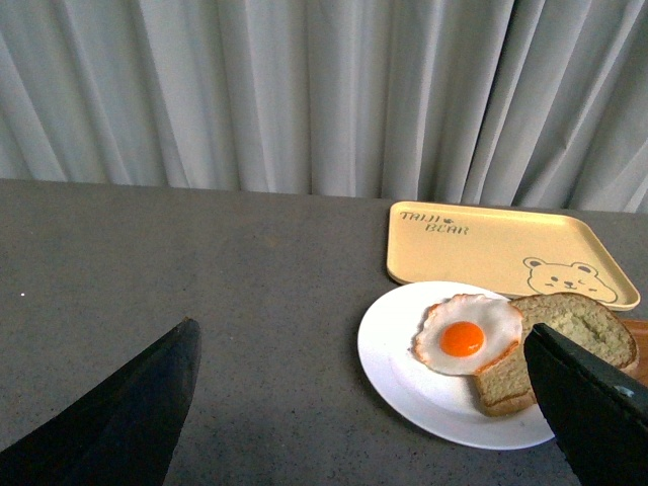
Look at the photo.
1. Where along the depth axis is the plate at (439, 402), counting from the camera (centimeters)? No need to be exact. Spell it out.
thirty-six centimetres
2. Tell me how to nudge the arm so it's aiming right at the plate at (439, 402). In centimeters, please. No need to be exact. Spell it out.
right: ten centimetres, down: twenty-three centimetres
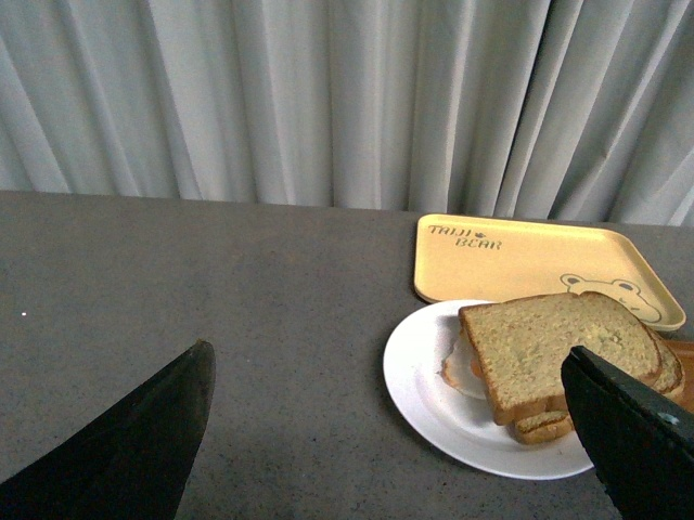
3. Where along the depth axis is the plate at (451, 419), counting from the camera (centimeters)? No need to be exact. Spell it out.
thirty-seven centimetres
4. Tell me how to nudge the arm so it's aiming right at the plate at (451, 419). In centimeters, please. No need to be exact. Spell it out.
right: eight centimetres, down: twenty-three centimetres
